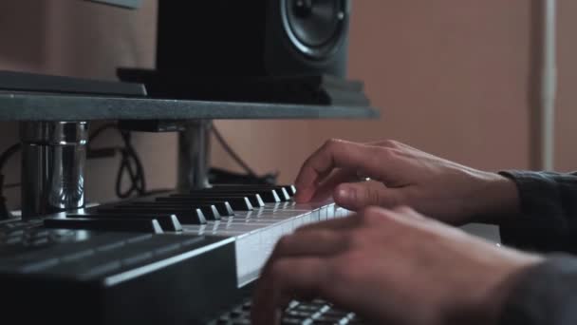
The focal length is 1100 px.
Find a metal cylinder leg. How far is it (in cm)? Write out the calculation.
Location: (52, 166)
Opposite edges: (46, 214), (58, 122)
Size in pixels = √((58 − 46)² + (214 − 122)²) = 93 px
True size ≈ 8.1 cm
Distance from the camera = focal length × true size ÷ size in pixels = 1100 × 8.1 ÷ 93 = 95.8 cm
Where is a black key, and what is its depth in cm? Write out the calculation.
Location: (105, 224)
Opposite edges: (44, 222), (161, 227)
Size in pixels = √((161 − 44)² + (227 − 222)²) = 117 px
True size ≈ 8.6 cm
Distance from the camera = focal length × true size ÷ size in pixels = 1100 × 8.6 ÷ 117 = 80.9 cm
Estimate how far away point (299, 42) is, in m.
1.34
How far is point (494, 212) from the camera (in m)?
1.01
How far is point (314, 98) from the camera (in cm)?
129.8
